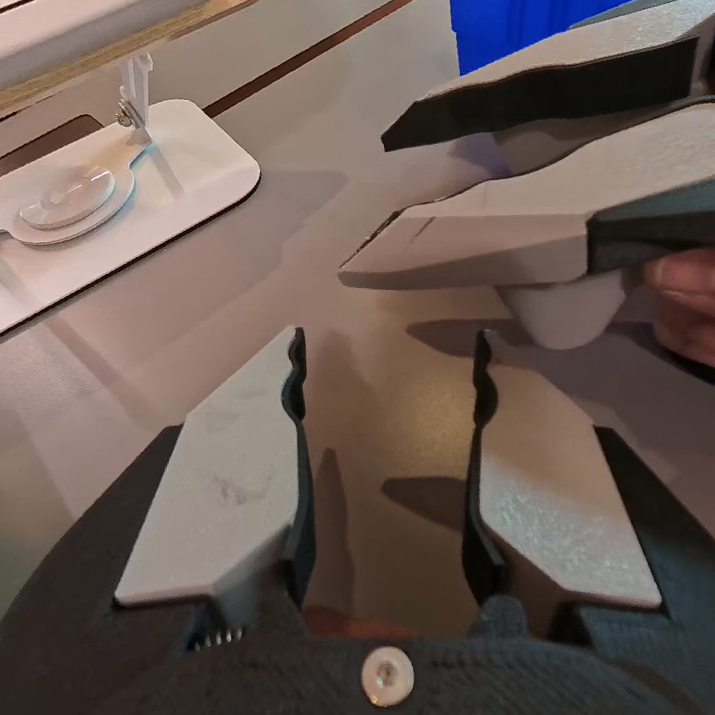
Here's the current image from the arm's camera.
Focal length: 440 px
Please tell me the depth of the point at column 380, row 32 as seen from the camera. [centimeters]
38.6 cm
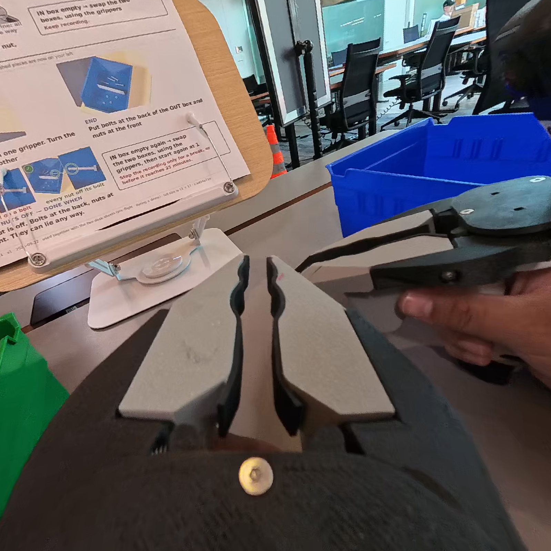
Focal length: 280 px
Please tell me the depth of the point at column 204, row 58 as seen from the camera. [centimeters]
31.5 cm
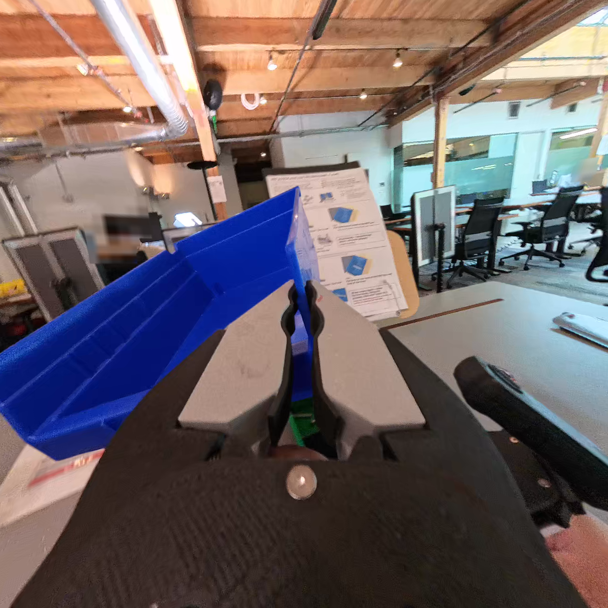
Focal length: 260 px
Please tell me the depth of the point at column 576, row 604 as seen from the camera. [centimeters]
4.0 cm
